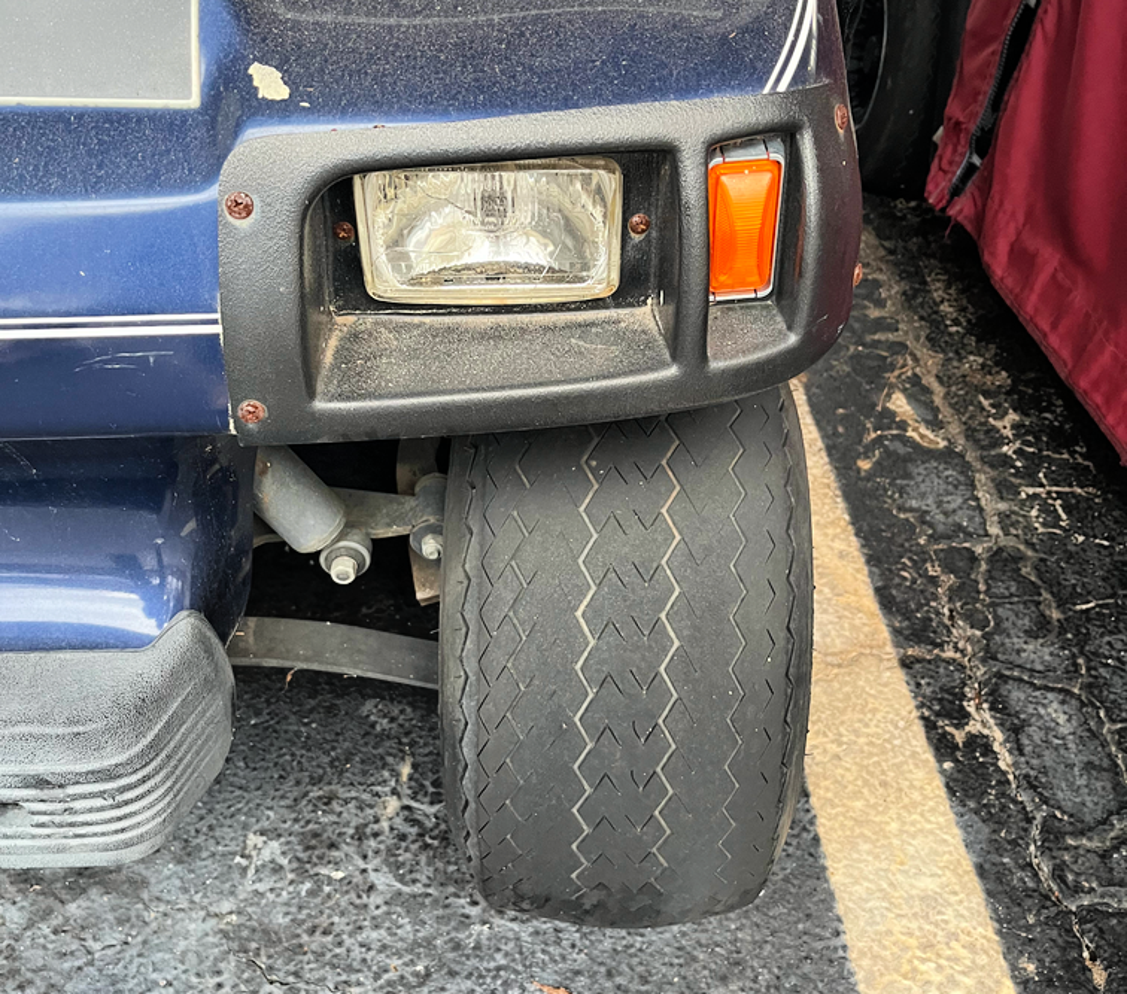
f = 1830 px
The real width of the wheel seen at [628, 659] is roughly 22 cm.
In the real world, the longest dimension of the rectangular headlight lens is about 14 cm.
